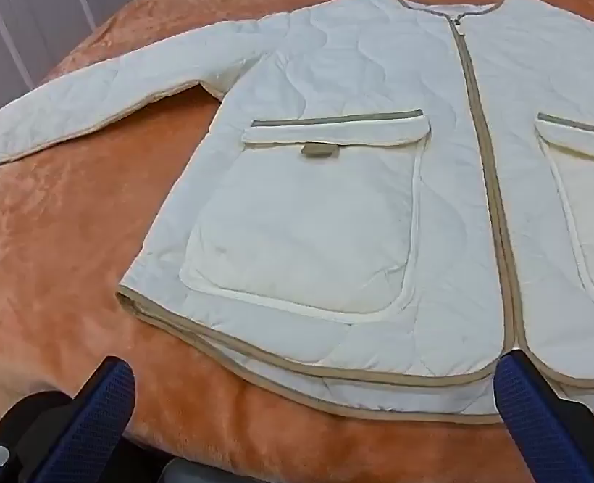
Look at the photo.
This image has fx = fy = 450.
Measured from the camera, the spot at pixel (x=319, y=17) is 554 mm away.
The image puts the spot at pixel (x=489, y=409) at a depth of 224 mm.
Relative to the camera, the spot at pixel (x=458, y=444) sits at a depth of 229 mm.
The spot at pixel (x=357, y=457) appears at a camera distance of 239 mm.
From the lens, the spot at pixel (x=579, y=351) is about 220 mm away.
Relative to the camera, the spot at pixel (x=348, y=134) sits at a depth of 373 mm.
